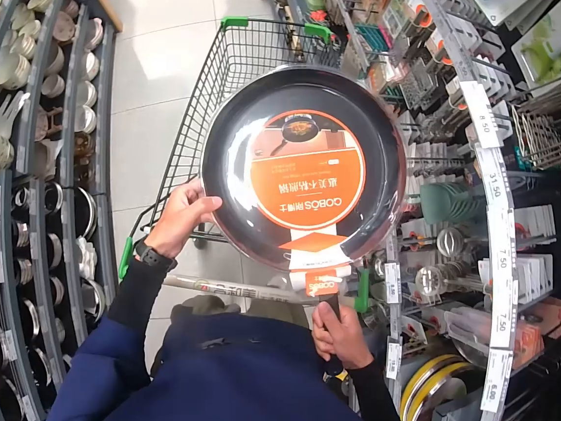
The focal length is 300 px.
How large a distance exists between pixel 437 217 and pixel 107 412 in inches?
30.26

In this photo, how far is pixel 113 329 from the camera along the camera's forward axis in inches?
13.84

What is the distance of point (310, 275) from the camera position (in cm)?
41.9

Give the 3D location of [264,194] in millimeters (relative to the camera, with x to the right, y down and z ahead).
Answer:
(-23, -23, 450)

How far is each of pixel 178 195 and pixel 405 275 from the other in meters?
0.826

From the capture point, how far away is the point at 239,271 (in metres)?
1.553

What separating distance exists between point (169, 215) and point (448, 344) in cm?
110.5

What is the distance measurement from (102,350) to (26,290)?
82.7 cm

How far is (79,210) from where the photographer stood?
1283 mm

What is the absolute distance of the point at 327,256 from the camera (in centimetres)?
44.5

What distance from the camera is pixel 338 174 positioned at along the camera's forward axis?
446mm

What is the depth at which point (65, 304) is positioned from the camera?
1017 mm

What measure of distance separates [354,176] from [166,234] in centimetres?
28.4

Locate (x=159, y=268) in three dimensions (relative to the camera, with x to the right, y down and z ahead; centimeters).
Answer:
(-17.2, 8.0, 39.8)

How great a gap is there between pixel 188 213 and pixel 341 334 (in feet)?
0.881

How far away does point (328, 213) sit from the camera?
0.455 meters

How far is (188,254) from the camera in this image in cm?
150.3

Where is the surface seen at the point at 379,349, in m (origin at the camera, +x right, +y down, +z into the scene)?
(0.356, 0.460, 0.926)
